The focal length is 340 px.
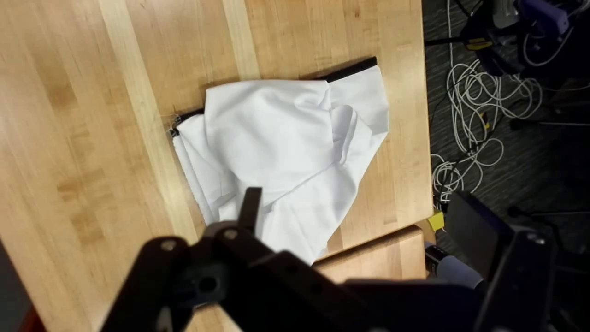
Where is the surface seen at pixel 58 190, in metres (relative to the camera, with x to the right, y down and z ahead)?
(-0.275, 0.028, 0.393)

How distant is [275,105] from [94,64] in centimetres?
20.6

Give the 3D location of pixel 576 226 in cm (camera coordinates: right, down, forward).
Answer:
(200.5, 43.1, 241.7)

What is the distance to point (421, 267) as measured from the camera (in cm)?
61.6

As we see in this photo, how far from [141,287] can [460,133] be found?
2065 millimetres

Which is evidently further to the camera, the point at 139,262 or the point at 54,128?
the point at 54,128

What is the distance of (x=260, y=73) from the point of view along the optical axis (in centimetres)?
43.5

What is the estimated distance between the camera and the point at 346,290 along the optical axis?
0.082 meters

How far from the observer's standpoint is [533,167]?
84.31 inches

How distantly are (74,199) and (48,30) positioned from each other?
18.8 centimetres

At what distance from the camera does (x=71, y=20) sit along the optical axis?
1.179 feet

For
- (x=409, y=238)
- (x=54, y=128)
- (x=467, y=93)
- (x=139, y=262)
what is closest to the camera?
(x=139, y=262)

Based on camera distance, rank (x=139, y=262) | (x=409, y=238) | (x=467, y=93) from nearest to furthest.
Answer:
1. (x=139, y=262)
2. (x=409, y=238)
3. (x=467, y=93)

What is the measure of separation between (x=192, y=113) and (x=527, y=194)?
2408 millimetres

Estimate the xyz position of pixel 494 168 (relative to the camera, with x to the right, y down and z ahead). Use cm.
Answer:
(119.8, 1.9, 204.0)

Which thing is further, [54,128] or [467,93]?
[467,93]

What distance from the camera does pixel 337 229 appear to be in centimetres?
53.6

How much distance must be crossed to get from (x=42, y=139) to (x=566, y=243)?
308.5 centimetres

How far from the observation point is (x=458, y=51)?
1.749 meters

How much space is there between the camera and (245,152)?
1.362ft

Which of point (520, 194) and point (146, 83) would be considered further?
point (520, 194)

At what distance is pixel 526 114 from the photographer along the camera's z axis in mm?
2011

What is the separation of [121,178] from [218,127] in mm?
133
